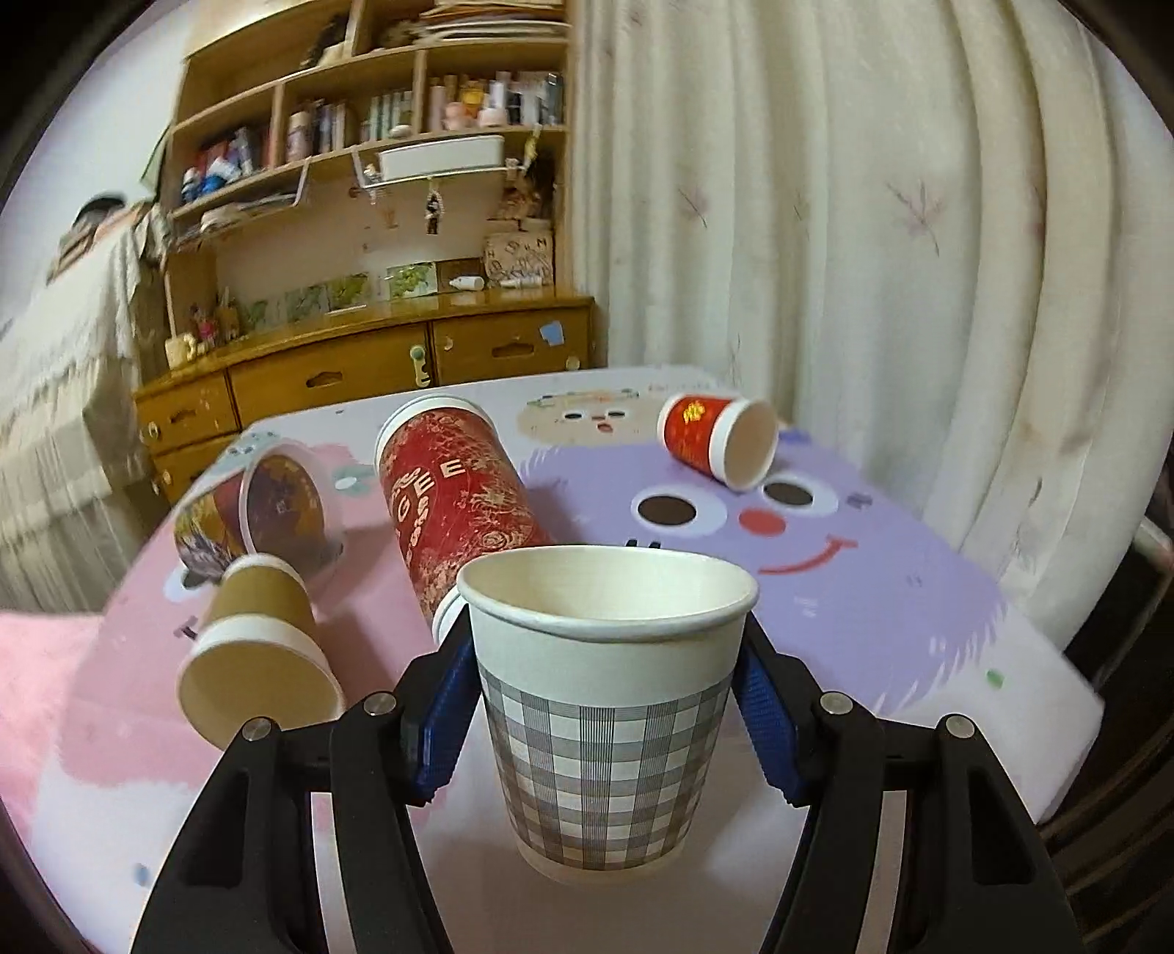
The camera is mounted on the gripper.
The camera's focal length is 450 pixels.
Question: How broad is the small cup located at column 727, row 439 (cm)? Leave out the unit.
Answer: 6.4

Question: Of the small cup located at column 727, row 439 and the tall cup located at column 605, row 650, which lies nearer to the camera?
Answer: tall cup

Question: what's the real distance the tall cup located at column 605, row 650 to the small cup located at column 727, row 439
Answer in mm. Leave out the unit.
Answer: 276

